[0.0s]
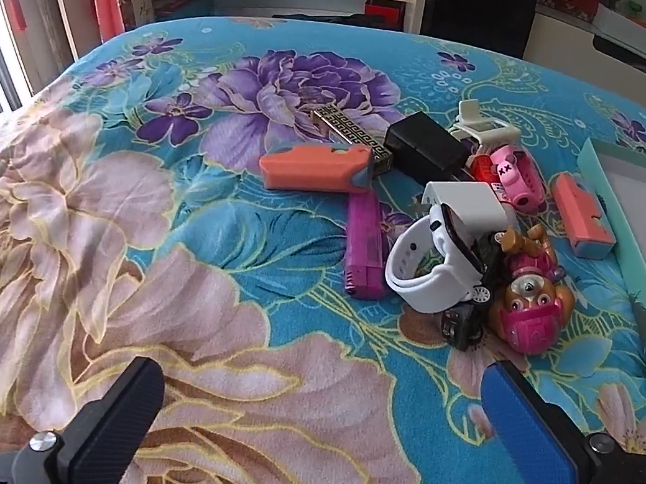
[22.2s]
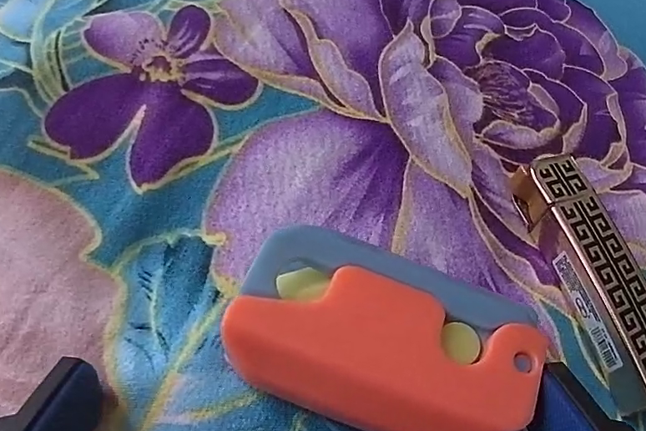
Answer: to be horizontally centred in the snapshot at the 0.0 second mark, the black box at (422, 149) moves left.
